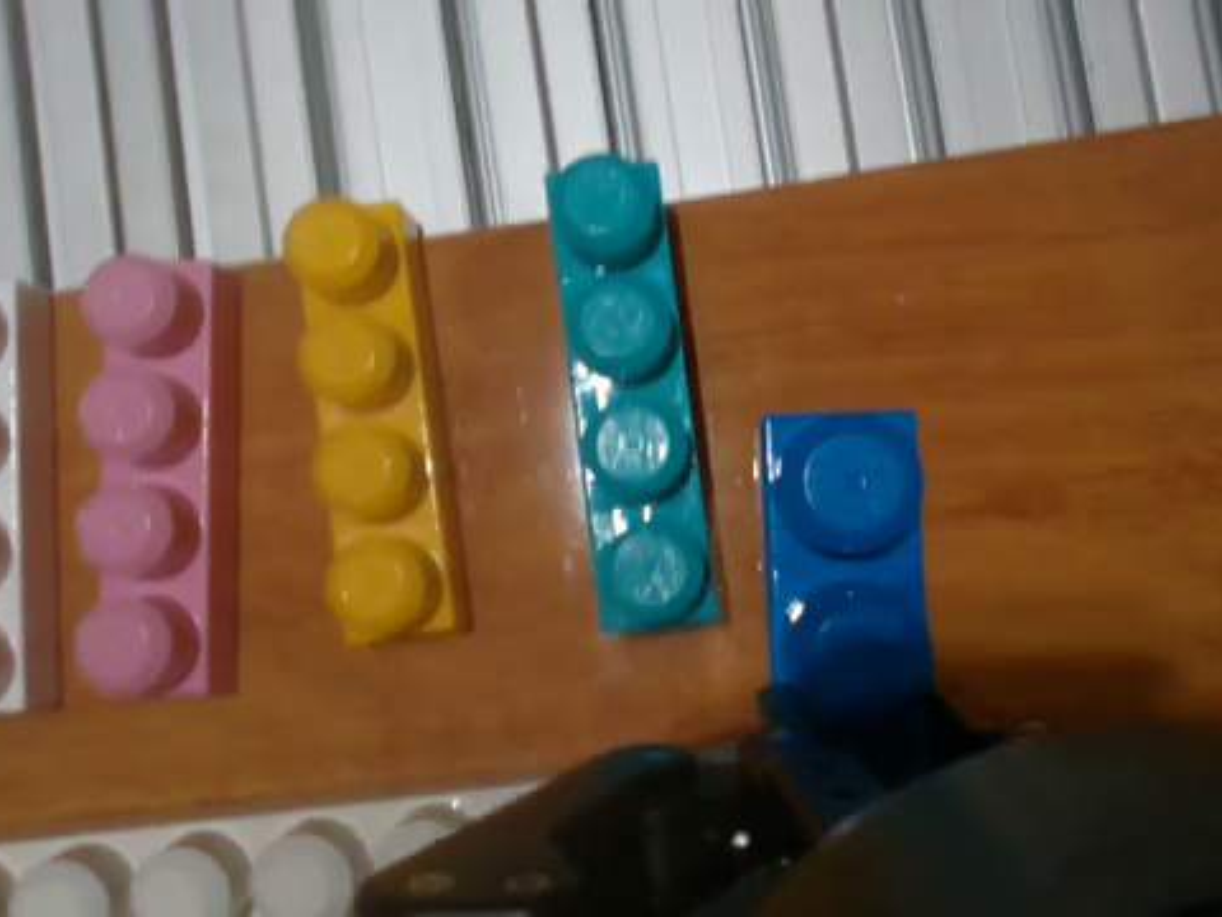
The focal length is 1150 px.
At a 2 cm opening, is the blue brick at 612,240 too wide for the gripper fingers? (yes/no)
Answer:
yes
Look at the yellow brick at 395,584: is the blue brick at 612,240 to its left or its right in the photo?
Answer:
right
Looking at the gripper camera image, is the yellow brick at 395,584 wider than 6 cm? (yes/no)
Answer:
no
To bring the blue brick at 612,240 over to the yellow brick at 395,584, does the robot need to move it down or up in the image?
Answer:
down
